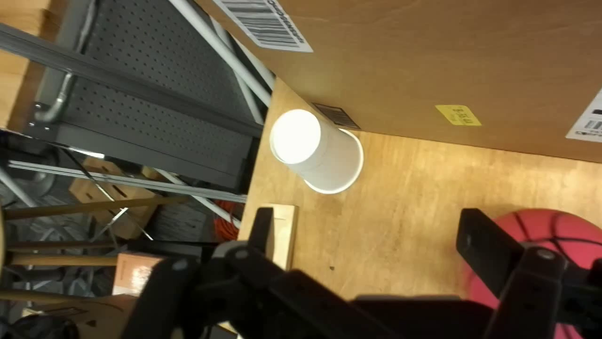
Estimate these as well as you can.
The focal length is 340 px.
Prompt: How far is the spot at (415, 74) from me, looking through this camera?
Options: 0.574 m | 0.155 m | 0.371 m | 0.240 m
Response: 0.240 m

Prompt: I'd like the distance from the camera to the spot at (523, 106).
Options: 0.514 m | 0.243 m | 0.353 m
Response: 0.243 m

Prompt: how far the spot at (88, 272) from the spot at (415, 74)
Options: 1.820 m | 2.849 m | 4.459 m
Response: 1.820 m

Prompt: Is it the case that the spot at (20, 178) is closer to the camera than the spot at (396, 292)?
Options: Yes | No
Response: No

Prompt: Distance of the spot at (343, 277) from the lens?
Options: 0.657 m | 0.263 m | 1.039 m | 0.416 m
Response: 0.416 m

